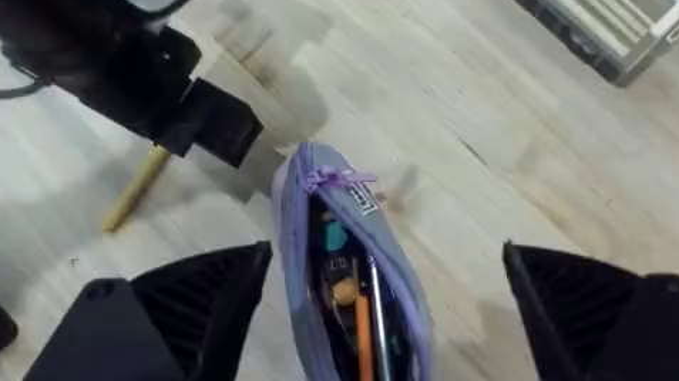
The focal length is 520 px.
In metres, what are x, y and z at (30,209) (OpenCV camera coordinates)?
(-0.268, 0.017, 0.477)

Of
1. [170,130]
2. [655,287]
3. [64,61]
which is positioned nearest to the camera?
[655,287]

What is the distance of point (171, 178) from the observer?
0.474 m

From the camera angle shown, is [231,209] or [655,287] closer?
[655,287]

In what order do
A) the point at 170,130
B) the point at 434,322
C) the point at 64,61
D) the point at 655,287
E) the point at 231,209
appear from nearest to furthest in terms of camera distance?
the point at 655,287
the point at 64,61
the point at 170,130
the point at 434,322
the point at 231,209

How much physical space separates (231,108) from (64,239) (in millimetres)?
216

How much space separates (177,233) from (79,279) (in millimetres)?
89

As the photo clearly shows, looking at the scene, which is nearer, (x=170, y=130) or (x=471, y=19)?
(x=170, y=130)

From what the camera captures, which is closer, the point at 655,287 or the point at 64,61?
the point at 655,287

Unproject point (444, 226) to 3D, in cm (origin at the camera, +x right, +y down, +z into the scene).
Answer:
(9.1, 3.1, 44.4)

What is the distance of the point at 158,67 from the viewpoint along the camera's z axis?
333 mm

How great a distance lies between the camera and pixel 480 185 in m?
0.451

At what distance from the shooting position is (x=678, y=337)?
4.47 inches

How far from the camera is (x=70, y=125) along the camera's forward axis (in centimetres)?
49.3

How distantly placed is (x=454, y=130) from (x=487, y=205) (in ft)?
0.244

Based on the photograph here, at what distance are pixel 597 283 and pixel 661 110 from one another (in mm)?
399

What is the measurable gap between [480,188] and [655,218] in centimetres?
15.4

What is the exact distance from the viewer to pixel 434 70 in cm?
48.0

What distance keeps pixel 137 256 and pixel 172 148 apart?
0.147 metres

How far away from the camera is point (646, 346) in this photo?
112mm

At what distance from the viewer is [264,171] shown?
0.468m

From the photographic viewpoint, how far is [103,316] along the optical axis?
0.135 metres

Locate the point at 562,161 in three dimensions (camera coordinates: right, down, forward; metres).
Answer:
(0.199, -0.026, 0.450)
